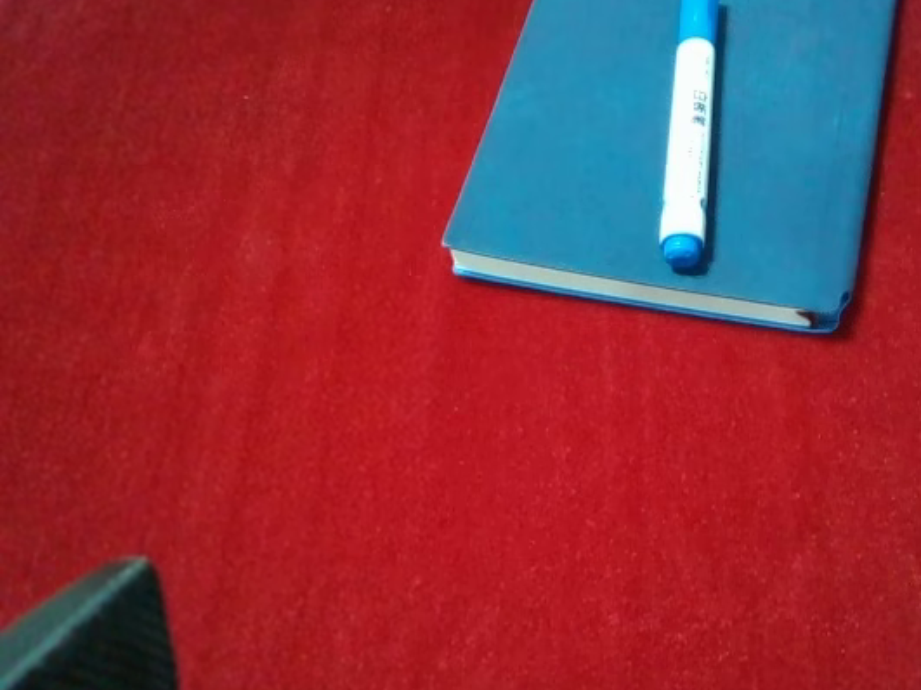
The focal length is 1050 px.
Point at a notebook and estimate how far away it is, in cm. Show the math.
Location: (561, 198)
Edges: (501, 86), (874, 140)
Apparent size = sqrt((874 - 501)^2 + (140 - 86)^2) = 377 px
True size: about 15.4 cm
Distance from the camera = focal length * true size / apparent size = 1050 * 15.4 / 377 = 42.9 cm
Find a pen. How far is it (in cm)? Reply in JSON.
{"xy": [691, 97], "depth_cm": 41.7}
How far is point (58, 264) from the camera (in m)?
0.45
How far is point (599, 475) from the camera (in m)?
0.37
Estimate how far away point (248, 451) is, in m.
0.39
